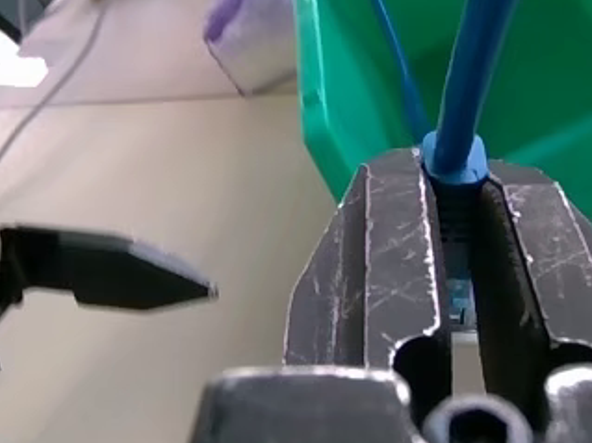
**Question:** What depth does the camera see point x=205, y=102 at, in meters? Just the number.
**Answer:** 0.473

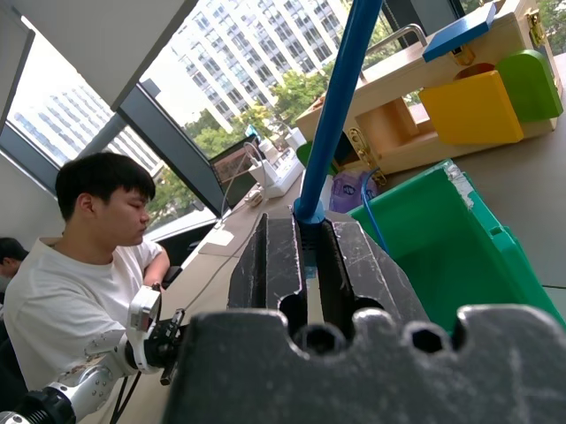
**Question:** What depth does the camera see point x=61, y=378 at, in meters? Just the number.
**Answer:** 0.429

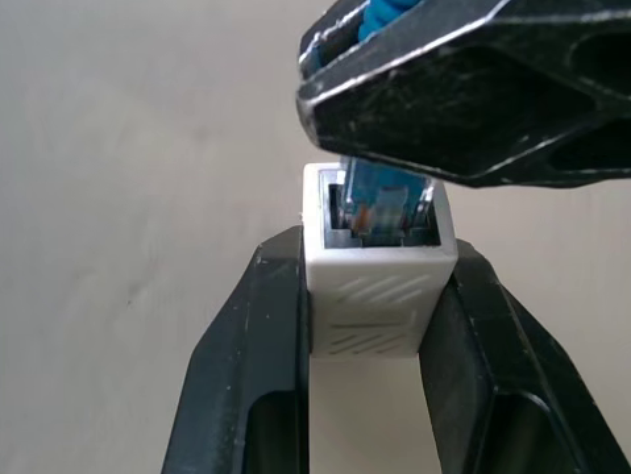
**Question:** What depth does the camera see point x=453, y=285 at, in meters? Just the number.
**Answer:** 0.074

